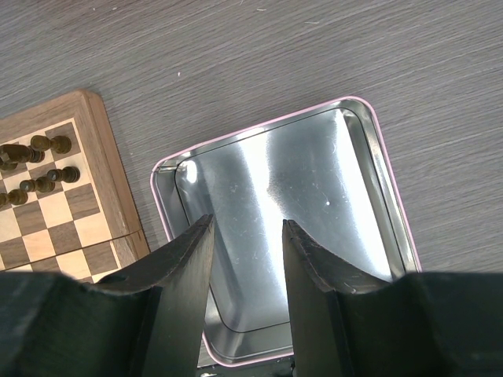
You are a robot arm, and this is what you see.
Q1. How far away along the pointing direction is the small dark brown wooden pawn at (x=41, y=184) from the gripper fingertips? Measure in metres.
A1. I'd say 0.105m.

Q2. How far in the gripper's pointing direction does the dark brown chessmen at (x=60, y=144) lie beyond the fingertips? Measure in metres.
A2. About 0.129m along the axis.

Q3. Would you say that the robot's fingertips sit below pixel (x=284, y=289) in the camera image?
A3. No.

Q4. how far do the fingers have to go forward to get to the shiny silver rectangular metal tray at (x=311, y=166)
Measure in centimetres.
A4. Roughly 11.4cm ahead of the tips.

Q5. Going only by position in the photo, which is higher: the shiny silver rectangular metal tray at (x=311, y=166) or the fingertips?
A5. In the photo, the shiny silver rectangular metal tray at (x=311, y=166) appears higher than the fingertips.

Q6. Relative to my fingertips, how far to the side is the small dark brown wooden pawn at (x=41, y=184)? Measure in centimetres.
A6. About 19.9cm to the left.

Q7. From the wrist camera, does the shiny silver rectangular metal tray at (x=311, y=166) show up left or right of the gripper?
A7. It's right for the shiny silver rectangular metal tray at (x=311, y=166).

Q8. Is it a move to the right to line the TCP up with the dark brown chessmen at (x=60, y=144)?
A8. No.

